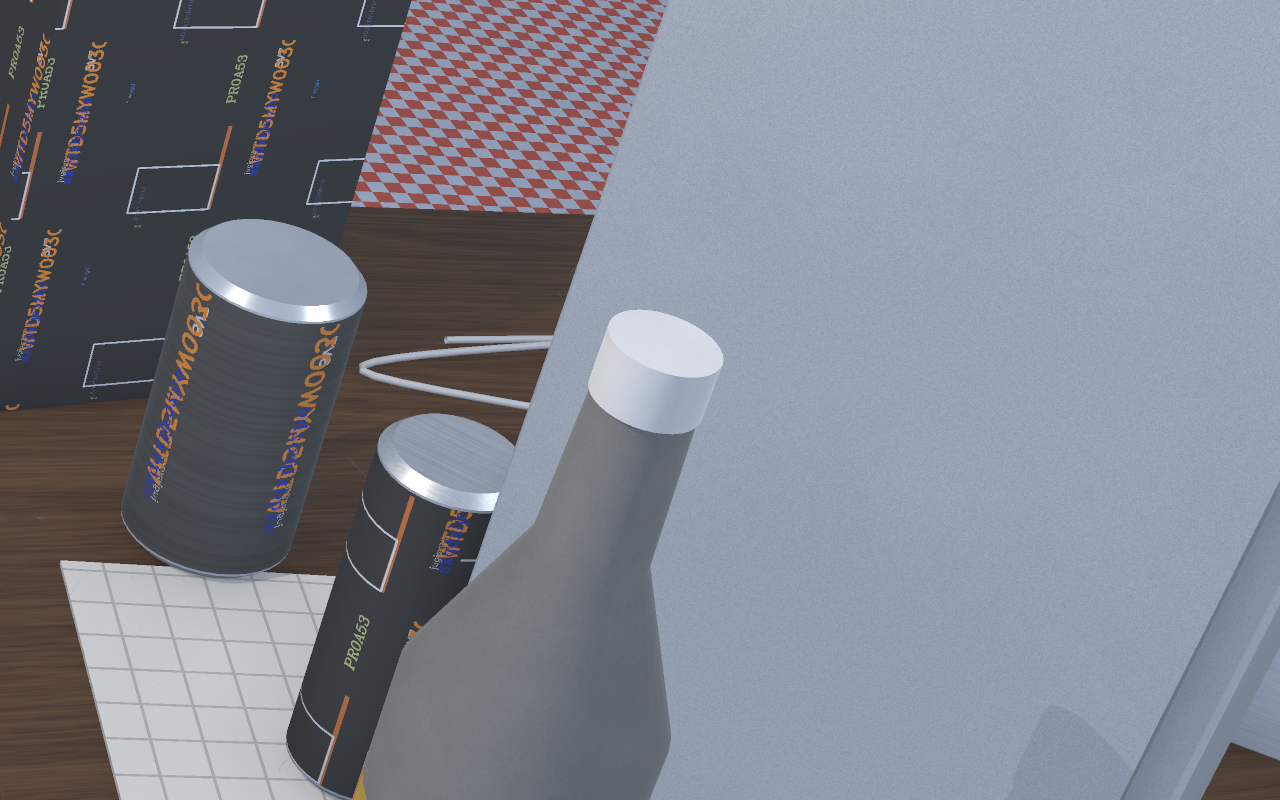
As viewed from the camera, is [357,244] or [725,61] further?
[357,244]

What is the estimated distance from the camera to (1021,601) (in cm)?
85.4

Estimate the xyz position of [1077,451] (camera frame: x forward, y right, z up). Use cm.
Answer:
(83.0, 12.1, -1.4)

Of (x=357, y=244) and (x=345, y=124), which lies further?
(x=357, y=244)

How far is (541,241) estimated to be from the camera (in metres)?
1.43

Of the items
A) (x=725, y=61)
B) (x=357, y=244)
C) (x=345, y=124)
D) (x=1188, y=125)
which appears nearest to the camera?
(x=1188, y=125)

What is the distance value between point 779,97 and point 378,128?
2605 millimetres

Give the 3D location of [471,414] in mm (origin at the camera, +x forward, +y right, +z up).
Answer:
(1274, -72, -6)

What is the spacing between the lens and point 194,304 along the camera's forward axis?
3.496 feet

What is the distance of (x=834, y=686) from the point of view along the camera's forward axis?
891 millimetres

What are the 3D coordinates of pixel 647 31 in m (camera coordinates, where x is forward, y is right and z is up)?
(3.872, 0.010, 0.476)

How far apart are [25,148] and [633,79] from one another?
2659 mm

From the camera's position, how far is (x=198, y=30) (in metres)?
1.11

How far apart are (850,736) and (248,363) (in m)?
0.29

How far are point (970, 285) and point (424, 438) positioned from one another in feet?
0.76

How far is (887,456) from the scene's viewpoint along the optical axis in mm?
856

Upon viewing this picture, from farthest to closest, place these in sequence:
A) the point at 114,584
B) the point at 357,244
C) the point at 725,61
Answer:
1. the point at 357,244
2. the point at 114,584
3. the point at 725,61

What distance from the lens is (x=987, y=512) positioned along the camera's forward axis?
849mm

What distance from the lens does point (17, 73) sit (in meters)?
1.10

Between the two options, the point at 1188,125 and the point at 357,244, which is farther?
the point at 357,244

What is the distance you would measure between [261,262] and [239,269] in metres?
0.01

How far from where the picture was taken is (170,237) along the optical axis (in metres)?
1.16

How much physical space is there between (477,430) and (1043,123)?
27.1 centimetres
